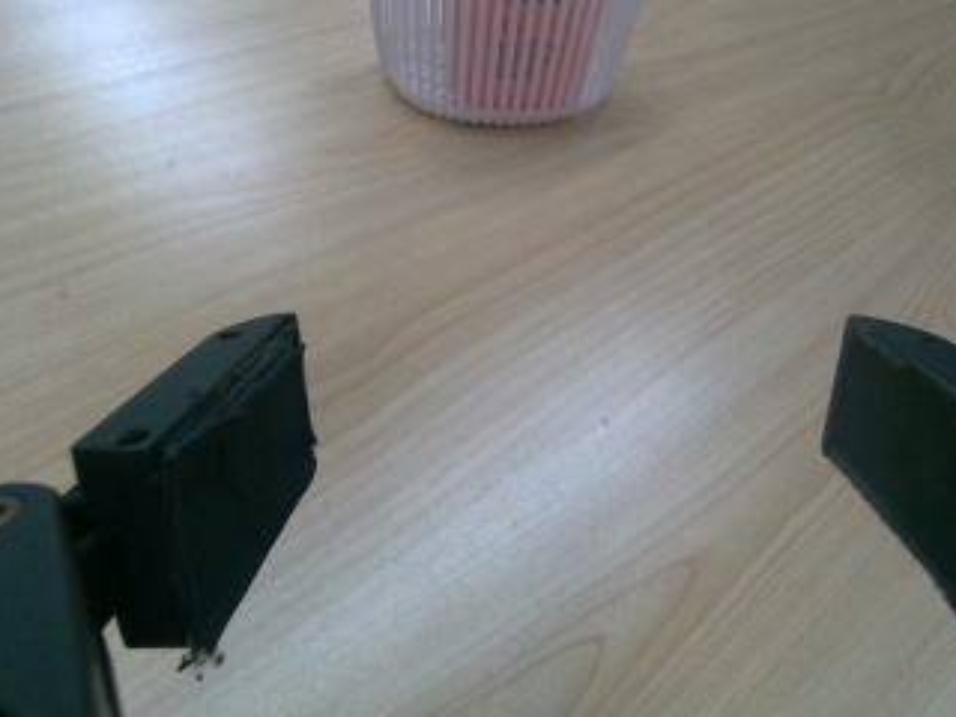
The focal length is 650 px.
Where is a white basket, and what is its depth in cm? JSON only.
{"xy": [491, 61], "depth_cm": 29.1}
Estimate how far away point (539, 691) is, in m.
0.177
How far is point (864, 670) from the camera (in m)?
0.190
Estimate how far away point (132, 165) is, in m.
0.279
